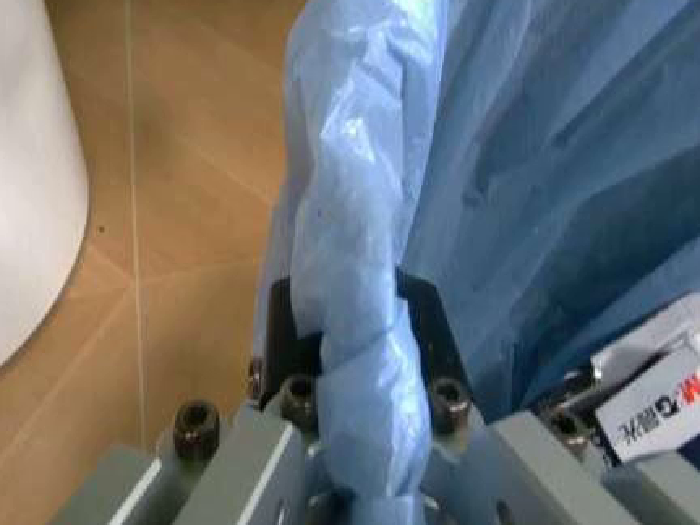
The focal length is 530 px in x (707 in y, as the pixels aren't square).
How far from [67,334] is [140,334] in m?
0.068

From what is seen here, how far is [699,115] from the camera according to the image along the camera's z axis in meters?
0.193

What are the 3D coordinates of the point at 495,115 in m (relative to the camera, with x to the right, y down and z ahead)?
(0.051, -0.039, 0.193)

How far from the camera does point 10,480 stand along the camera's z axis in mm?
408

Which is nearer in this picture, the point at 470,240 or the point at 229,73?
the point at 470,240

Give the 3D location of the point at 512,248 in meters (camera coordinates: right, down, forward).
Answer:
(0.065, -0.004, 0.221)

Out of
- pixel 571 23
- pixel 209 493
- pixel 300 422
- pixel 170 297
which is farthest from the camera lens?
pixel 170 297

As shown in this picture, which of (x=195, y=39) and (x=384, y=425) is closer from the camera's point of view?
(x=384, y=425)

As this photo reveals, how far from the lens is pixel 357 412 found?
91 mm

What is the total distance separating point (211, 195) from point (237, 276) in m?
0.086

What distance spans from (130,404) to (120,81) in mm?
326

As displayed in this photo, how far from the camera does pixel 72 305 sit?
484mm

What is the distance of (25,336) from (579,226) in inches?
17.61

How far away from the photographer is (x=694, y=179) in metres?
0.206

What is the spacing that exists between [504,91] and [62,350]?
1.427 feet

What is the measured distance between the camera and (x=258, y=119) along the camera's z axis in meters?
0.629

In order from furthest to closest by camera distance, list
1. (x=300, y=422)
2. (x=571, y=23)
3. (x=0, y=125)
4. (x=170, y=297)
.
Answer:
(x=170, y=297) > (x=0, y=125) > (x=571, y=23) > (x=300, y=422)

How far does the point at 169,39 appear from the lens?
2.199ft

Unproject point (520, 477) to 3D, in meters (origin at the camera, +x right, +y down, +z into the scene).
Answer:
(0.025, 0.024, 0.081)

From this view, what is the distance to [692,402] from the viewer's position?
0.201 meters

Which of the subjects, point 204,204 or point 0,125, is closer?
point 0,125

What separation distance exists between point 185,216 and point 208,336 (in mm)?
115

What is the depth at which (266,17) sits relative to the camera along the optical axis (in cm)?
71.5
